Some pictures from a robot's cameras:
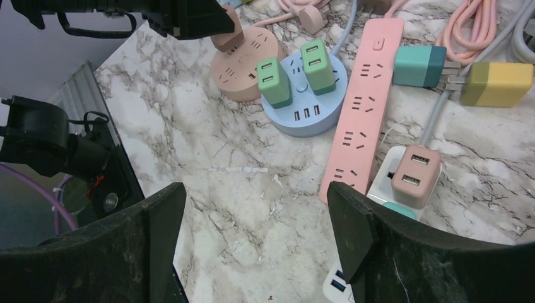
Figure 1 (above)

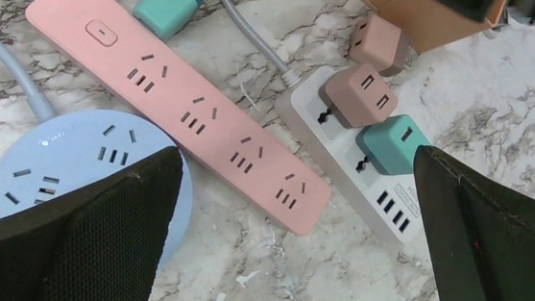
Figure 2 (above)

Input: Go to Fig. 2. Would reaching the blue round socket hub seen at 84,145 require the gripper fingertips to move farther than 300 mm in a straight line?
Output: no
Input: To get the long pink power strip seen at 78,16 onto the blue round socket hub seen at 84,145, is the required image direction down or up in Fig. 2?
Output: down
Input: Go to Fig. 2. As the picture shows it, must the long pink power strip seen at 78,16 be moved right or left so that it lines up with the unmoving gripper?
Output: right
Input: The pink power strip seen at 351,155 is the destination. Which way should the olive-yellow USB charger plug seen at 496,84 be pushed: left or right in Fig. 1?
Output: left
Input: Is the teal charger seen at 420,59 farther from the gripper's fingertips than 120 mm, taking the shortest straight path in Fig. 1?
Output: yes
